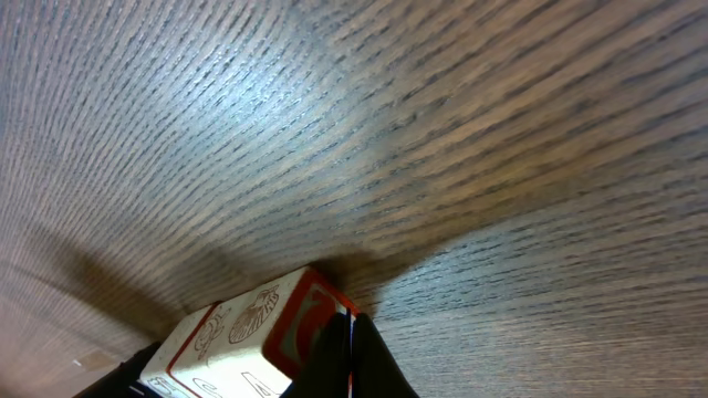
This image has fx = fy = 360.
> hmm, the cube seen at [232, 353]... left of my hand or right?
Left.
